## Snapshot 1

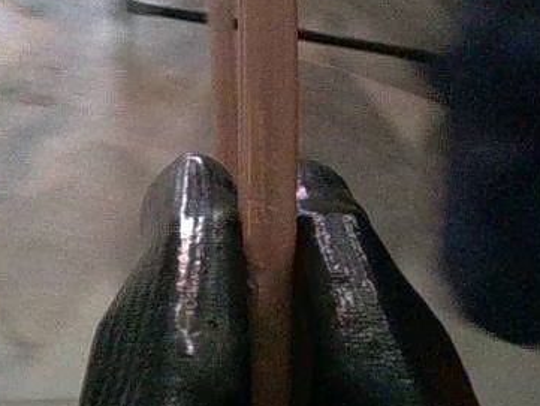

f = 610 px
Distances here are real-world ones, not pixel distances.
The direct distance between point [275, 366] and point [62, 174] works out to 75.8 centimetres.
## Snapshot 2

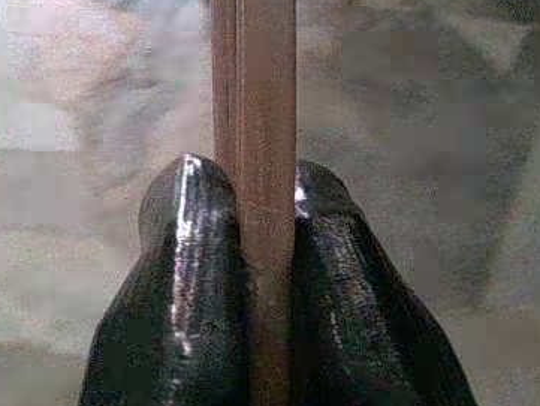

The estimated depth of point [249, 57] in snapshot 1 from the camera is 6.9 centimetres.
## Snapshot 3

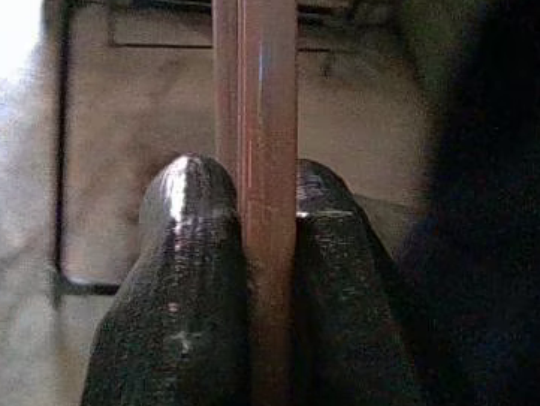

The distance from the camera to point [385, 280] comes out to 6.7 centimetres.
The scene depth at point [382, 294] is 6.6 centimetres.
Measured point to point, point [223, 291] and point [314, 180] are 2.3 centimetres apart.
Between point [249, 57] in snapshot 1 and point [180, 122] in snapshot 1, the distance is 78.1 centimetres.
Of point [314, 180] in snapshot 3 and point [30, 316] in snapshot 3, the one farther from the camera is point [30, 316] in snapshot 3.
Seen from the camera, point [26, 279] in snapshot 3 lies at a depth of 85.0 centimetres.
